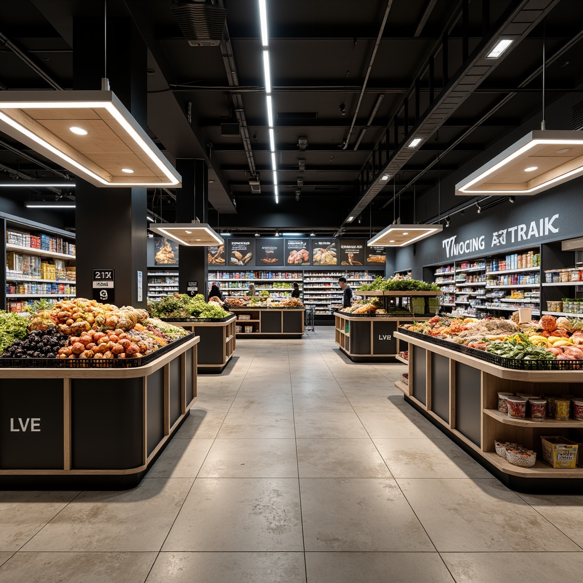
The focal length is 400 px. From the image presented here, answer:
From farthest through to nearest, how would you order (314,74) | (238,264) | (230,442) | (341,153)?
(238,264)
(341,153)
(314,74)
(230,442)

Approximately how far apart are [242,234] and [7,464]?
14707mm

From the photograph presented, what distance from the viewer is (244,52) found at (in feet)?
19.3

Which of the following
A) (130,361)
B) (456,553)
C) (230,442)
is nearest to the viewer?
(456,553)

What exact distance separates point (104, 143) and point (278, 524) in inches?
119

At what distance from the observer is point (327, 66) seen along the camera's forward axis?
6246 mm

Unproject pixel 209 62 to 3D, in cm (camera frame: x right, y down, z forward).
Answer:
(-124, -346, 609)

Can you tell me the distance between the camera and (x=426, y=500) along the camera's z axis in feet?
9.41

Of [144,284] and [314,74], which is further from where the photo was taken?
[314,74]

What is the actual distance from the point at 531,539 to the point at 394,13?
18.6 ft

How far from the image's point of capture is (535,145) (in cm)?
334

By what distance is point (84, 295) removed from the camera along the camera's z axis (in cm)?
479

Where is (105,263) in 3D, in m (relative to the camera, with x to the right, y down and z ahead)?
(-2.22, -0.33, 4.81)

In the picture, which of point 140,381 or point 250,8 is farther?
point 250,8

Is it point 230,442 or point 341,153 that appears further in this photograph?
point 341,153

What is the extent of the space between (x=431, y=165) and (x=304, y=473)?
9.00 meters

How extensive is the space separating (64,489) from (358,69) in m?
6.58

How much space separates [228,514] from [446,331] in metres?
3.34

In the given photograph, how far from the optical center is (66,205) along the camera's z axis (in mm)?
12406

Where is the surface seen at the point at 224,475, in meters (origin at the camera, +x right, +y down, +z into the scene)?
(-0.55, 1.49, 3.27)

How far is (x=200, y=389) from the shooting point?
625cm

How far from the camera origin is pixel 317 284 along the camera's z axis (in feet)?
57.5

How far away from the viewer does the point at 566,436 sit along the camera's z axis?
3252mm
